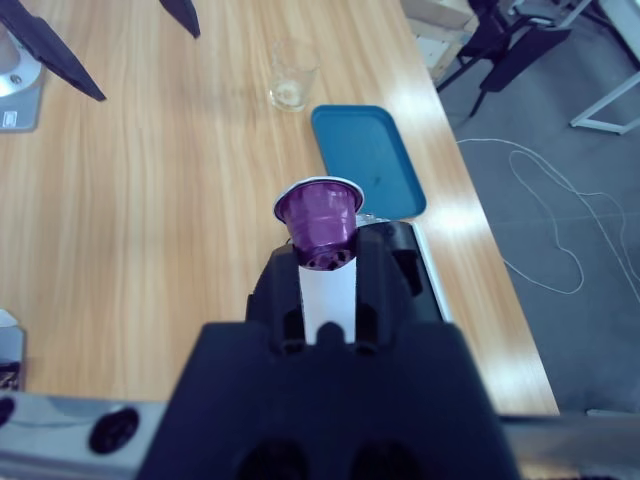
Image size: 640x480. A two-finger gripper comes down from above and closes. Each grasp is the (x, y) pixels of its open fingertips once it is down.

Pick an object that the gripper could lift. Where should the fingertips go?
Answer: [[266, 59], [320, 78]]

